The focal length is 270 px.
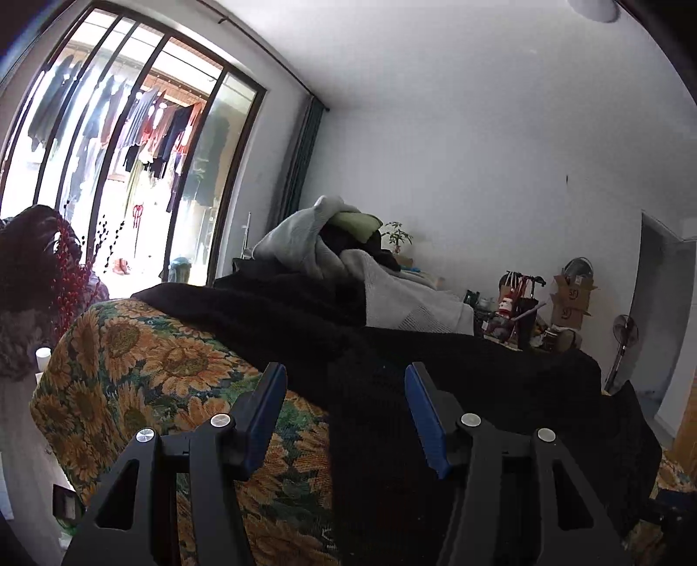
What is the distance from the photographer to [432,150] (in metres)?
2.510

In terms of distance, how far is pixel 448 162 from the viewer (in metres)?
2.462

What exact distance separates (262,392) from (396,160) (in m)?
3.079

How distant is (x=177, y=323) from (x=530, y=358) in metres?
0.429

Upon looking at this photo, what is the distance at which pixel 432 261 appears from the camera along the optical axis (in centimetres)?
263.7

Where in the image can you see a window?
[126,166]

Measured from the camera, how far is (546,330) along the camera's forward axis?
2211 mm

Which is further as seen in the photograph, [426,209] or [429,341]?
[426,209]

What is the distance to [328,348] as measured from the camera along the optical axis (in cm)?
21.8

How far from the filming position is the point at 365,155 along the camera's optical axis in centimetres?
278.9

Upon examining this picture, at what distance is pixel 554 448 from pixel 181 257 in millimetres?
2753

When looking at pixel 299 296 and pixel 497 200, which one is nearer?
pixel 299 296

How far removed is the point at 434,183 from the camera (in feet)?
8.366

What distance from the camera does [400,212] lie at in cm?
271.8

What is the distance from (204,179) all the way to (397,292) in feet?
8.674

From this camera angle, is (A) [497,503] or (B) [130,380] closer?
(A) [497,503]

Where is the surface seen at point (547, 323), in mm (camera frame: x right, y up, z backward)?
(2150, -255, -2268)

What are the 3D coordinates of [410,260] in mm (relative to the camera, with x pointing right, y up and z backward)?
(663, 403, -2684)
